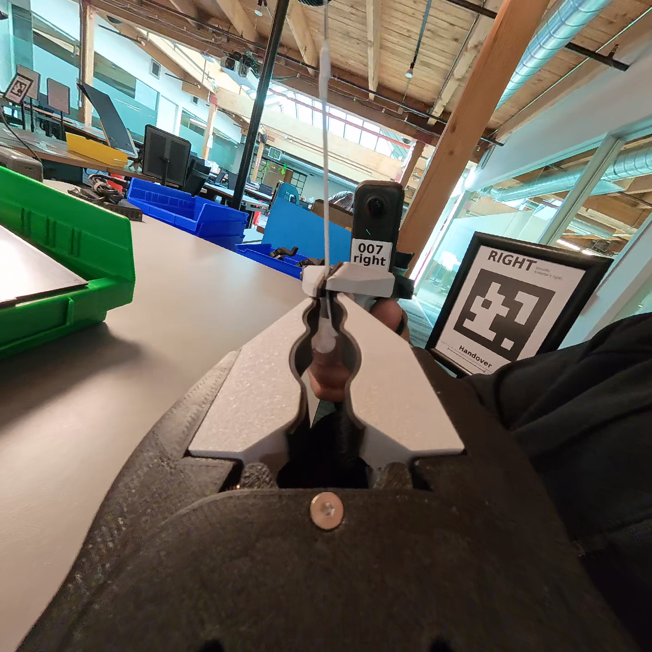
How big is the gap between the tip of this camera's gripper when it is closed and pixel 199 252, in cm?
51.5

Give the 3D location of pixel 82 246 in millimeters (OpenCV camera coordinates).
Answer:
(-223, -73, 250)

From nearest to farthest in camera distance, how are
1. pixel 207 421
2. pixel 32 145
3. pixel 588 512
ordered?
1. pixel 207 421
2. pixel 588 512
3. pixel 32 145

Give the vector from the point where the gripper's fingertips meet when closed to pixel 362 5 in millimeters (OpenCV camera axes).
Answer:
(450, -3933, 3224)

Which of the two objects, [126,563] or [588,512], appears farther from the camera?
[588,512]

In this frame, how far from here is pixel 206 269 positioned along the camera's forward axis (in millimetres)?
498

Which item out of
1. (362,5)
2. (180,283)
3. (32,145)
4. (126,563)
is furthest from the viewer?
(362,5)

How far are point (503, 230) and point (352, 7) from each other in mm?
3417

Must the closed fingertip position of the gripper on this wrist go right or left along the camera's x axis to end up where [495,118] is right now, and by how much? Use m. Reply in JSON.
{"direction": "right", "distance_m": 2.736}

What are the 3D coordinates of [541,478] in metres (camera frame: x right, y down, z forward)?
(0.196, 0.138, 0.248)

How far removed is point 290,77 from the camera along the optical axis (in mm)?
4930

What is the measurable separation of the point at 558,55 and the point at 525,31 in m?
2.756

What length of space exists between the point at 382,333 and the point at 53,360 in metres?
0.252

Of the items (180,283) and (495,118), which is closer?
(180,283)

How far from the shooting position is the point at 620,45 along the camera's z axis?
8.028ft

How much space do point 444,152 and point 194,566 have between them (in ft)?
6.050

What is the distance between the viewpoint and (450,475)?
59 mm

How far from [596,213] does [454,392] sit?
5.227 meters

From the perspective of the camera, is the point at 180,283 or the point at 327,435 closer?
the point at 327,435

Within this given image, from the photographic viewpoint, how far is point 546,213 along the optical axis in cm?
332.8

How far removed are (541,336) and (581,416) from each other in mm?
311

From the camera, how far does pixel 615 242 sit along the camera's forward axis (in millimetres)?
3551

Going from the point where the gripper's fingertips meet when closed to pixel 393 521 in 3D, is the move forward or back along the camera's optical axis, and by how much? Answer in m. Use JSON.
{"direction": "back", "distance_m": 0.104}

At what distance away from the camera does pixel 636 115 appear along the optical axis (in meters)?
2.000

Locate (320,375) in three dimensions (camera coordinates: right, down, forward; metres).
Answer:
(-0.005, 0.041, 0.228)

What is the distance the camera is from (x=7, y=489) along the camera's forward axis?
13.3 centimetres

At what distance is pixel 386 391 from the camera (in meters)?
0.078
